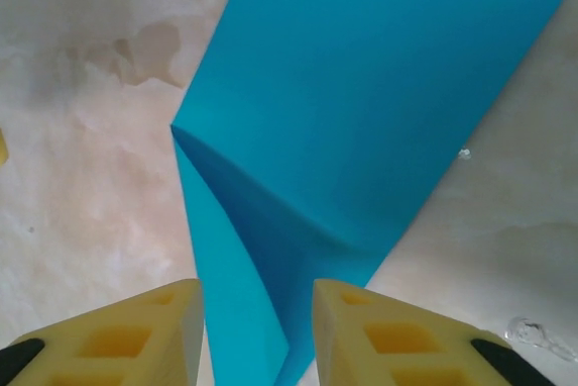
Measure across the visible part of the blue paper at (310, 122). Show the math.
Real span ≈ 9.4 cm
Edges: (206, 51), (424, 200)
Span in pixels = √((424 − 206)² + (200 − 51)²) = 264 px
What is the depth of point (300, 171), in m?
0.134
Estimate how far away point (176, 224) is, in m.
0.165
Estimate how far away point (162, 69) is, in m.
0.166
